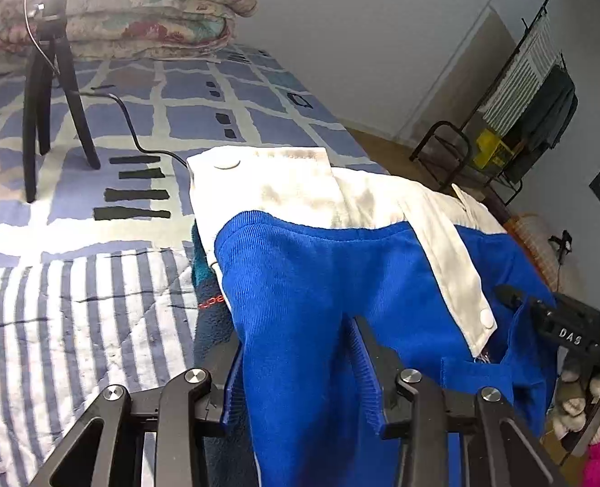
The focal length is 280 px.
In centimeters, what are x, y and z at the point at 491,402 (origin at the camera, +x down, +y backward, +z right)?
(4.5, -5.8, 5.6)

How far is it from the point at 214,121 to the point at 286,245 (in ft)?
1.332

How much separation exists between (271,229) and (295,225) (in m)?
0.014

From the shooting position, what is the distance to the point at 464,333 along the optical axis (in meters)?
0.142

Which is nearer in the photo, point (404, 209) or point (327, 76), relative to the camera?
point (404, 209)

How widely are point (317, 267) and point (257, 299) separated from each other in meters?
0.033

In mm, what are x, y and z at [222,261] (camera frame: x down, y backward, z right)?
(8, -117, -33)

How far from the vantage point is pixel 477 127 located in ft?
5.691

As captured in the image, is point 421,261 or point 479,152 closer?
point 421,261

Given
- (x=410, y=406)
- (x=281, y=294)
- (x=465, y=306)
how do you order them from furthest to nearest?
(x=465, y=306)
(x=281, y=294)
(x=410, y=406)

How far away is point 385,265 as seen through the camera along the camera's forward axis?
147 millimetres

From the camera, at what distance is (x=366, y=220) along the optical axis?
0.163 metres

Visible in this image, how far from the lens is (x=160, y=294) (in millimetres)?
198

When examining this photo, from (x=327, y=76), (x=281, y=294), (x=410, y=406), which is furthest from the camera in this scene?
(x=327, y=76)

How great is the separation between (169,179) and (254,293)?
268mm

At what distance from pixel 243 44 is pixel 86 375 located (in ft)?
4.088

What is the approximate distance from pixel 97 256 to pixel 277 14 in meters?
1.203

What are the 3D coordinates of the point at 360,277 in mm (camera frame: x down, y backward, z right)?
(17, -135, 30)

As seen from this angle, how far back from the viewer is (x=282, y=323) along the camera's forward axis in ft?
0.319

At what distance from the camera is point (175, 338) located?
182mm

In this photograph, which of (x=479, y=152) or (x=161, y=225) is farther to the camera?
(x=479, y=152)

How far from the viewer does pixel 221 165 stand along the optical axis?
0.144 m

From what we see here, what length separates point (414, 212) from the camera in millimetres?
184
